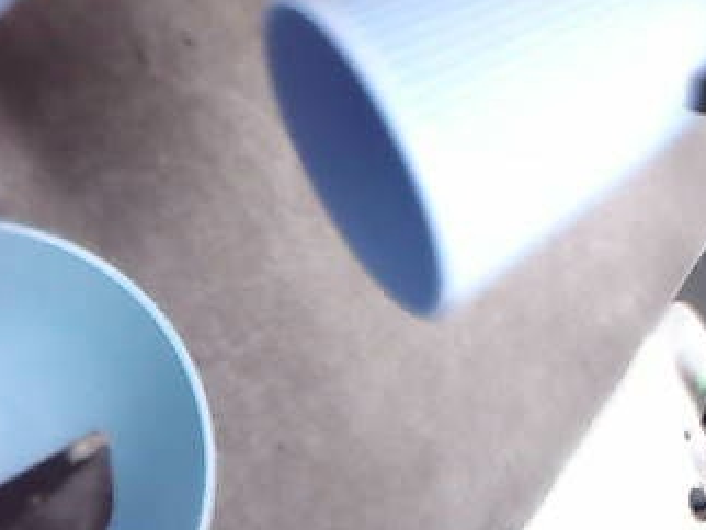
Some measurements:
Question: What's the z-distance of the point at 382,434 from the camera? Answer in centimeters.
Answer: 40.7 cm

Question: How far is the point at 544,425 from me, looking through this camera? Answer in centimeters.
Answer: 47.4 cm

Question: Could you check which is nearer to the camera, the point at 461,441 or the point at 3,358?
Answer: The point at 3,358

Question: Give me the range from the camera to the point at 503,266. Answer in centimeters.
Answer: 19.2 cm

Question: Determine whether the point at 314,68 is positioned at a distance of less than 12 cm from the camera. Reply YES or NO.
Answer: NO

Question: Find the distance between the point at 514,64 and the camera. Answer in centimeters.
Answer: 18.2 cm

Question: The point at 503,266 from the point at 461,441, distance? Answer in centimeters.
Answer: 25.4 cm

